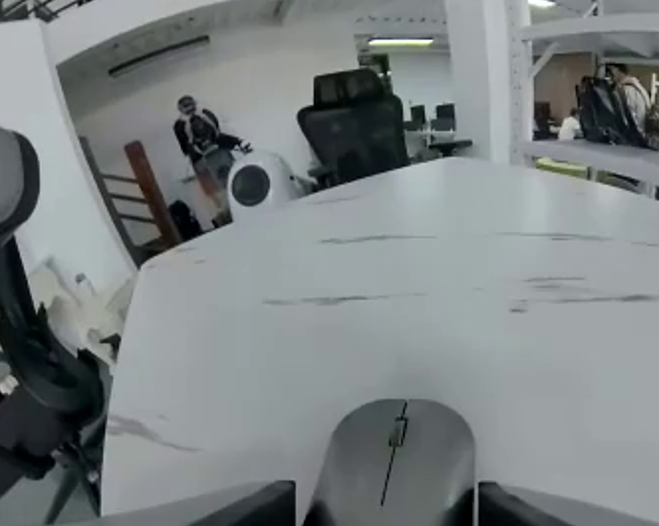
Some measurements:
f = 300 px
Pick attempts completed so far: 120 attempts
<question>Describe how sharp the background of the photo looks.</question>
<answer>The background looks somewhat soft and lacks fine detail.</answer>
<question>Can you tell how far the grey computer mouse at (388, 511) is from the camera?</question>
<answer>approximately 2.4 in</answer>
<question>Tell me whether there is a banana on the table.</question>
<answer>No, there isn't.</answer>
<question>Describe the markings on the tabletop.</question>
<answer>The white tabletop has thin grey streaks like marble veins.</answer>
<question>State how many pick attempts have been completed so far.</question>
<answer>120 pick attempts have been completed so far.</answer>
